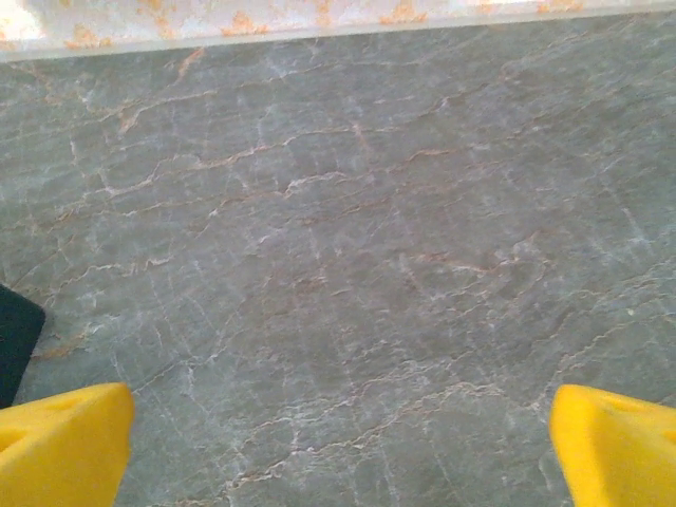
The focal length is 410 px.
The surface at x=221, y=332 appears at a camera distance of 8.6 in.
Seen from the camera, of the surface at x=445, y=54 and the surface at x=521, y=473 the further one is the surface at x=445, y=54.
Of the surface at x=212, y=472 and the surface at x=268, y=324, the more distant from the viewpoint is the surface at x=268, y=324.
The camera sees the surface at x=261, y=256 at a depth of 9.4 in.
